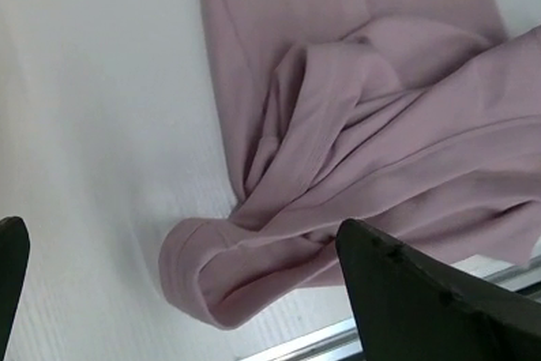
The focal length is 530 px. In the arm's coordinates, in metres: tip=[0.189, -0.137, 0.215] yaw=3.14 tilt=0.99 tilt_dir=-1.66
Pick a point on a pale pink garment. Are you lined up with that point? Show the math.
Pale pink garment: pixel (380, 101)
Going straight down, the gripper lands at: (150, 231)
Error right in the image ~ 0.142 m
Error up in the image ~ 0.083 m
Image right, in the arm's axes = (cos(yaw), sin(yaw)) = (cos(3.14), sin(3.14)) = (-1.000, 0.002)
Image up, in the arm's axes = (-sin(yaw), cos(yaw)) = (-0.002, -1.000)
Move = error right * image right + error up * image up = 0.142 * (-1.000, 0.002) + 0.083 * (-0.002, -1.000) = (-0.142, -0.083) m
Goal = tip + move = (0.189, -0.137) + (-0.142, -0.083) = (0.047, -0.220) m
Length of the move = sqrt((-0.142)**2 + (-0.083)**2) = 0.164 m
Lined up (within 0.02 m)? 0.164 >= 0.02, so no
